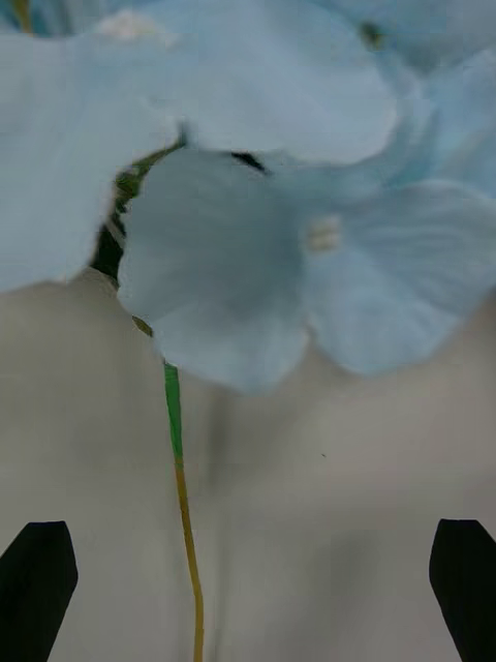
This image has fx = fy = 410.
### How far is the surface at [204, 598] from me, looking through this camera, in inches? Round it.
6

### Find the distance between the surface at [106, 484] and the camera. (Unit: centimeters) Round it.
15

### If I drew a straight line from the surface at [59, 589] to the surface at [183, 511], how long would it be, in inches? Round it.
2

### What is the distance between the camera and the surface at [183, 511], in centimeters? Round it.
14

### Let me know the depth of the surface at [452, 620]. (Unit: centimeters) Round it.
9

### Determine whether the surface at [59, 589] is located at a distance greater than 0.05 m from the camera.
Yep.

